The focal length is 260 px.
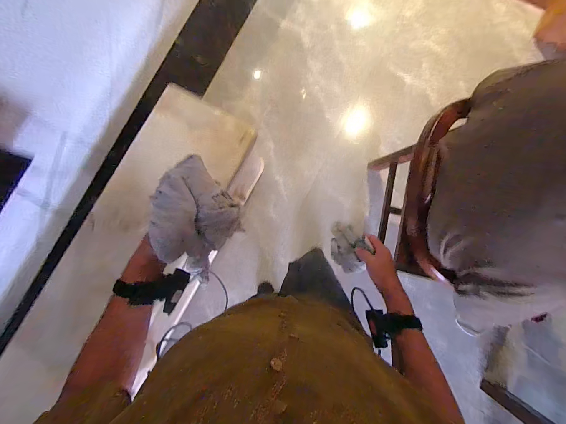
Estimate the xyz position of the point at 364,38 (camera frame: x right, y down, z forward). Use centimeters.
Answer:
(49.0, -104.6, 158.6)

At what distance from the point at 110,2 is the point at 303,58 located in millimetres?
1057

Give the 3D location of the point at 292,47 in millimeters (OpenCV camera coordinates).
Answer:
(58, -1010, 1613)

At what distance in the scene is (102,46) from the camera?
2.857 feet

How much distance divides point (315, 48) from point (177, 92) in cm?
100.5

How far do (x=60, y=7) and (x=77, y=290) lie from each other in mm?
959

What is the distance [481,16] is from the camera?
1.498m

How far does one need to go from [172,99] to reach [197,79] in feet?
1.991

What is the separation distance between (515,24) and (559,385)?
1930 mm

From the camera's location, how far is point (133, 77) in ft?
3.375

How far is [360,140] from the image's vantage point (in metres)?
1.474

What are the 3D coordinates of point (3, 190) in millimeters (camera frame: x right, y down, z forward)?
(-705, -53, 662)

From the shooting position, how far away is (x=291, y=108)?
1.562m

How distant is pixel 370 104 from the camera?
5.159ft

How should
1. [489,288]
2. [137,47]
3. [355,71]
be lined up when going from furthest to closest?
[355,71] > [137,47] > [489,288]

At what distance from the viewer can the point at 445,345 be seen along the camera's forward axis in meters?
1.529

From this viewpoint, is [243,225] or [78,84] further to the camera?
[243,225]

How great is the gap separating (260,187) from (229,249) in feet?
1.254

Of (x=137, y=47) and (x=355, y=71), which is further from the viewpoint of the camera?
(x=355, y=71)

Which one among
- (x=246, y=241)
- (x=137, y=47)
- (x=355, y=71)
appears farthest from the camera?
(x=355, y=71)

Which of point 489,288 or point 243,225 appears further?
point 243,225

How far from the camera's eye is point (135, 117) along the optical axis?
3.764 ft

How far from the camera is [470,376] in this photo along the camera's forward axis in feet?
4.700
